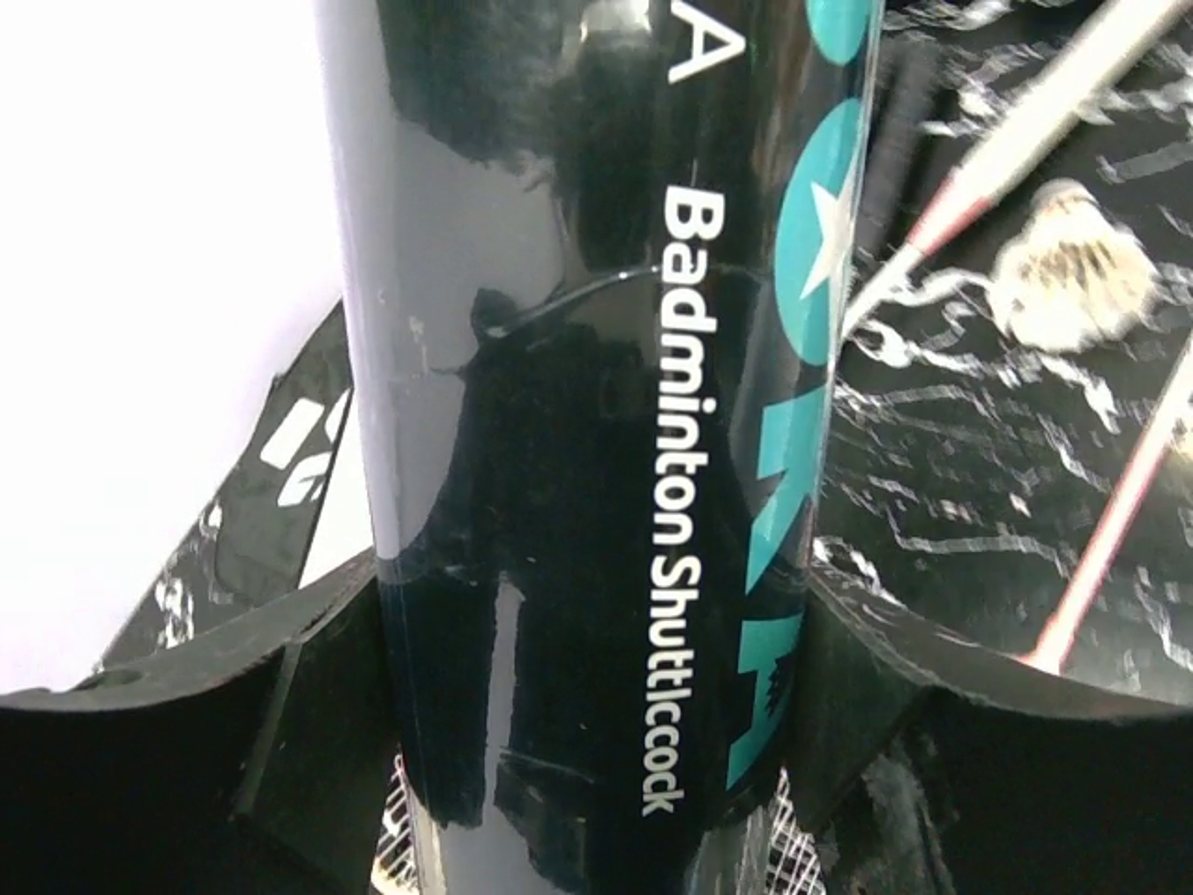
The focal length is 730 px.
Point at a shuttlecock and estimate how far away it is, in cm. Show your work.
Pixel: (1074, 278)
Opposite edges: (1019, 236), (1121, 334)
Apparent size = sqrt((1121 - 1019)^2 + (334 - 236)^2) = 141 px
True size ≈ 6.7 cm
Distance = focal length * true size / apparent size = 730 * 6.7 / 141 = 34.7 cm
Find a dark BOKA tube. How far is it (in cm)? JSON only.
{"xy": [593, 353], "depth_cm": 7.3}
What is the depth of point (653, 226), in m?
0.069
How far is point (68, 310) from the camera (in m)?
0.552
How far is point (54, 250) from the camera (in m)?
0.535
